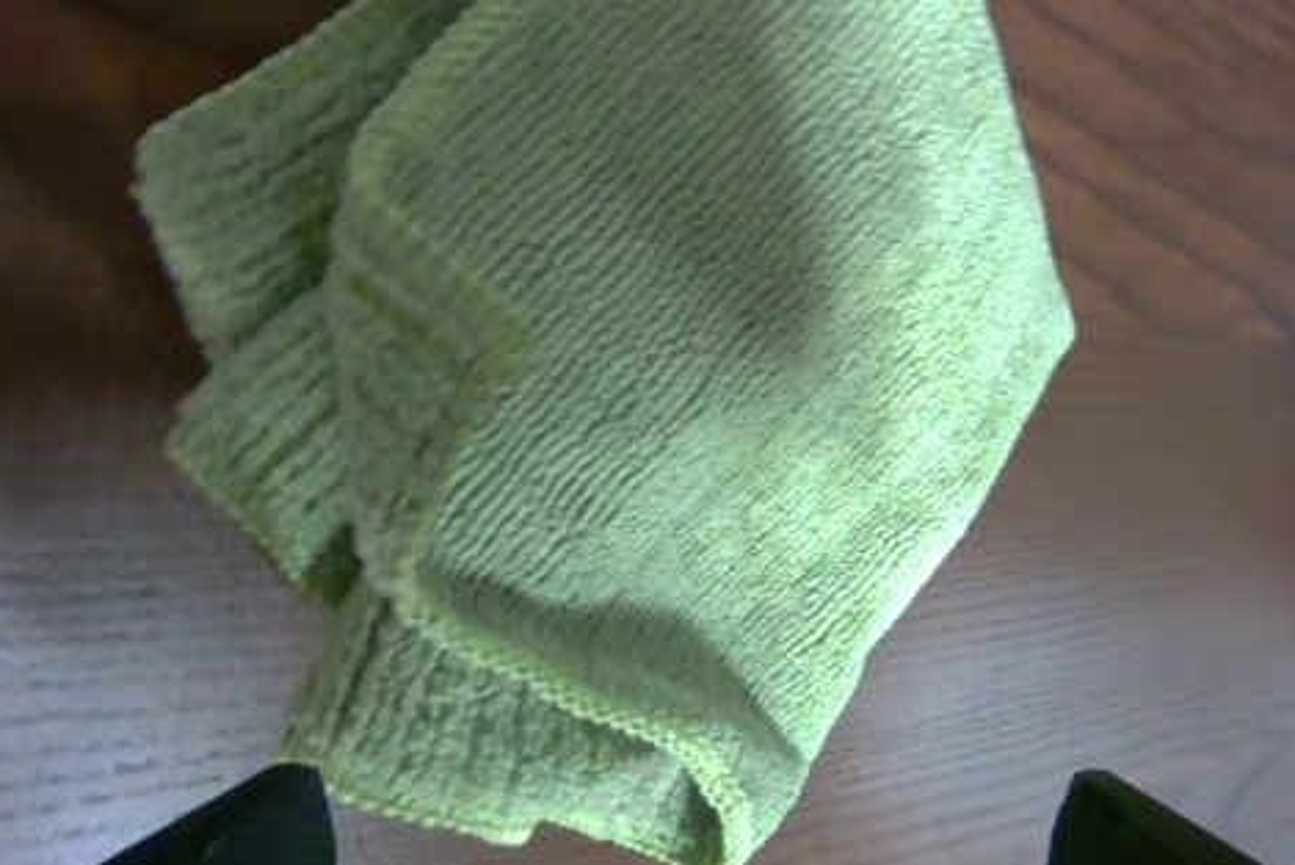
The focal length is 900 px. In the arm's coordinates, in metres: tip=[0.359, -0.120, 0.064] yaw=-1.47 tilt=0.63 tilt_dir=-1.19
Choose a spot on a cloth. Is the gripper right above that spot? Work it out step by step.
Cloth: at (606, 250)
Where the gripper would land: (563, 715)
Gap right in the image ≈ 0.013 m
Gap up in the image ≈ 0.057 m
Image right, in the arm's axes = (cos(yaw), sin(yaw)) = (cos(-1.47), sin(-1.47)) = (0.101, -0.995)
Image up, in the arm's axes = (-sin(yaw), cos(yaw)) = (0.995, 0.101)
Move = gap right × image right + gap up × image up = 0.013 × (0.101, -0.995) + 0.057 × (0.995, 0.101) = (0.058, -0.007) m
Target = tip + move = (0.359, -0.120) + (0.058, -0.007) = (0.417, -0.127) m
Length of the move = √(0.058² + (-0.007)²) = 0.058 m
Lined up (within 0.02 m)? 0.058 ≥ 0.02, so no
